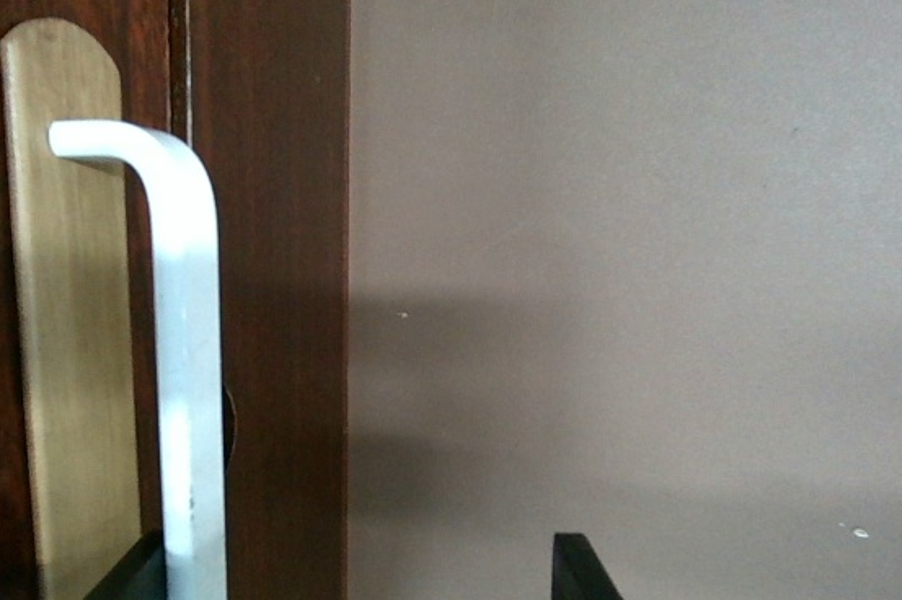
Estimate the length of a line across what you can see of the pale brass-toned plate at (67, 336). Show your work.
Real size ≈ 2.5 cm
Edges: (18, 315), (129, 308)
Apparent size = √((129 − 18)² + (315 − 308)²) = 111 px
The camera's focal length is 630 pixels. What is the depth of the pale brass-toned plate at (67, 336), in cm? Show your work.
Depth = focal length × real size ÷ apparent size = 630 × 2.5 ÷ 111 = 14.2 cm
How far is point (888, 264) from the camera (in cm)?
21.2
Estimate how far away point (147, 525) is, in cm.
15.9
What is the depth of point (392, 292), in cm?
27.6
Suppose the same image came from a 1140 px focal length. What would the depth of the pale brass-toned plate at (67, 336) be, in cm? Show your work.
Depth = focal length × real size ÷ apparent size = 1140 × 2.5 ÷ 111 = 25.7 cm
